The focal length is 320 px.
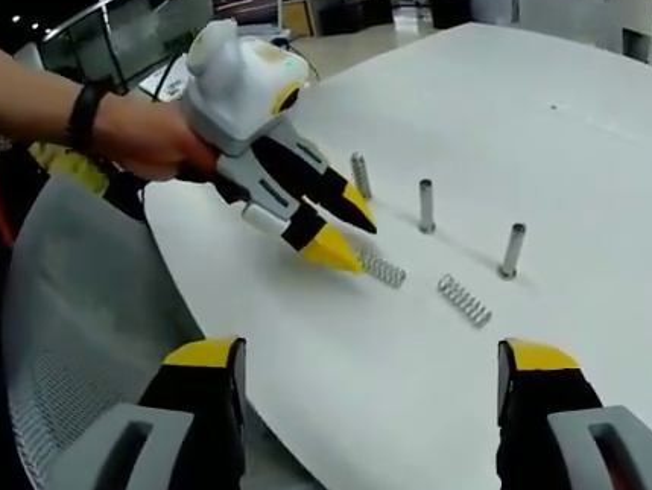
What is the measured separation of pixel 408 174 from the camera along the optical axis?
0.374 metres

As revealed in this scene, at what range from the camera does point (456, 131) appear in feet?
1.354

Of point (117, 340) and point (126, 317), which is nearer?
point (117, 340)

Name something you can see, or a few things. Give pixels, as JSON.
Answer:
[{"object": "grey mesh chair", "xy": [94, 334]}]

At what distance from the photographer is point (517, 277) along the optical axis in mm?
245

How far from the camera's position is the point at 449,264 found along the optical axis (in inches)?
10.87

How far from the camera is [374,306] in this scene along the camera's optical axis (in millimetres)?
269

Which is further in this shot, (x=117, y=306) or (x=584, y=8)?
(x=584, y=8)

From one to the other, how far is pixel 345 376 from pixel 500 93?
1.734 feet

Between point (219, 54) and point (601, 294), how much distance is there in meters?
0.343

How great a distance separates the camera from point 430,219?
296 millimetres

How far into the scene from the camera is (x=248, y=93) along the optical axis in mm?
177

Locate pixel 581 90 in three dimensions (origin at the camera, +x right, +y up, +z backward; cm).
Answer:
(49.6, 29.1, -42.8)

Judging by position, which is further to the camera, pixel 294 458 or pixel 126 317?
pixel 126 317

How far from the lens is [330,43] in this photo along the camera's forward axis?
3.890m

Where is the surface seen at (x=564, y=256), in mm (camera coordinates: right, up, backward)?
(220, -18, -241)

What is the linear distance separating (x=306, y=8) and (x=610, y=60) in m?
4.906

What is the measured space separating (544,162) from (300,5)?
5.280 meters
